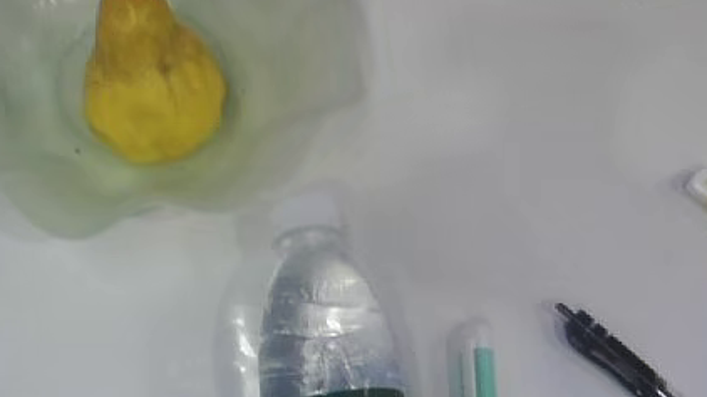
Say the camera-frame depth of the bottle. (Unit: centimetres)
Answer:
32.7 cm
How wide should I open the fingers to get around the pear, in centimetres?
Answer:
6.9 cm
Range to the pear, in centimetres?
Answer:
36.7 cm
